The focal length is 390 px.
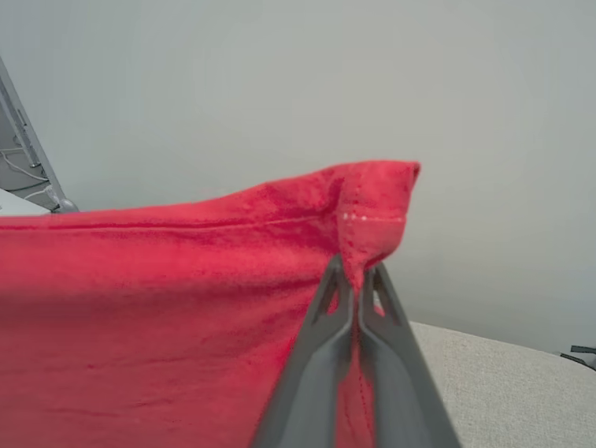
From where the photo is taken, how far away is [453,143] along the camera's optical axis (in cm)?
51.6

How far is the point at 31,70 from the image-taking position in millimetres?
733

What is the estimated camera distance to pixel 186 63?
602 millimetres

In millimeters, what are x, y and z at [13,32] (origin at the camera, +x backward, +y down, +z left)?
(-693, -324, 481)

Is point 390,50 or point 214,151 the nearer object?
point 390,50

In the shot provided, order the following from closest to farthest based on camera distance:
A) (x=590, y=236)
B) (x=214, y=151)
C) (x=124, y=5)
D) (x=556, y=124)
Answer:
(x=556, y=124)
(x=590, y=236)
(x=124, y=5)
(x=214, y=151)

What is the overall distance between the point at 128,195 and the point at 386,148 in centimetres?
57.6

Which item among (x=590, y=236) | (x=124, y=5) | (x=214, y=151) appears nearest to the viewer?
(x=590, y=236)

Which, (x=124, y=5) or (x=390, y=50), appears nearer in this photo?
(x=390, y=50)

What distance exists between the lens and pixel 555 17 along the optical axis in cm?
38.9

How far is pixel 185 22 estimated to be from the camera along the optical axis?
561 mm

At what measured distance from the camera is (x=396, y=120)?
1.734 ft

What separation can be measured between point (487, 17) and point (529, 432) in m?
0.466

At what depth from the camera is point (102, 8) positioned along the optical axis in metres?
0.598

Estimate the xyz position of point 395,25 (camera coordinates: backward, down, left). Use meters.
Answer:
(-0.459, -0.241, -0.119)

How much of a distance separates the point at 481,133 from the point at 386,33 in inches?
7.05

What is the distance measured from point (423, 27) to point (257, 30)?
0.221 metres

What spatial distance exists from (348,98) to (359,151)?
0.081 metres

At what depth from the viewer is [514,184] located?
516mm

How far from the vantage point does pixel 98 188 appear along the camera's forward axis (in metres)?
0.884

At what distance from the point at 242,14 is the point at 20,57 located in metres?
0.462

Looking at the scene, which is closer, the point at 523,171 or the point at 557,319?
the point at 523,171

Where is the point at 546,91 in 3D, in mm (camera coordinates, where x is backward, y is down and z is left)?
(-433, -161, -299)
